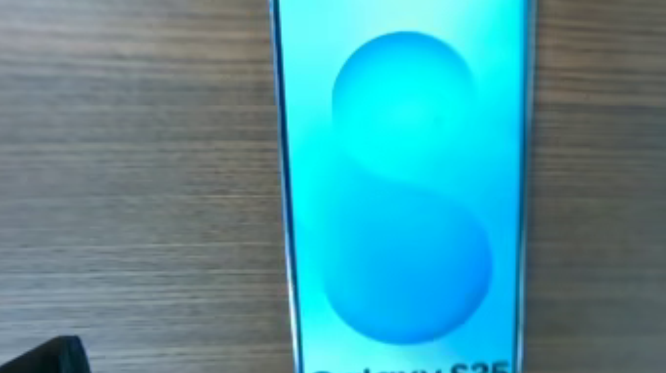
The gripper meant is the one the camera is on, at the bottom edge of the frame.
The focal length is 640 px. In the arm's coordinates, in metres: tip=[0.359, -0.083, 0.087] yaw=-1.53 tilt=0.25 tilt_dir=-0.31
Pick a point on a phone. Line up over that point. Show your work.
Phone: at (399, 6)
Going straight down, the gripper lands at: (373, 193)
Gap right in the picture ≈ 0.007 m
Gap up in the picture ≈ 0.053 m
Picture right, in the arm's axes = (cos(yaw), sin(yaw)) = (cos(-1.53), sin(-1.53)) = (0.041, -0.999)
Picture up, in the arm's axes = (-sin(yaw), cos(yaw)) = (0.999, 0.041)
Move = gap right × picture right + gap up × picture up = 0.007 × (0.041, -0.999) + 0.053 × (0.999, 0.041) = (0.053, -0.005) m
New position = tip + move = (0.359, -0.083) + (0.053, -0.005) = (0.412, -0.088) m
Length of the move = √(0.053² + (-0.005)²) = 0.053 m
Lined up before moving (within 0.02 m)? 0.053 ≥ 0.02, so no
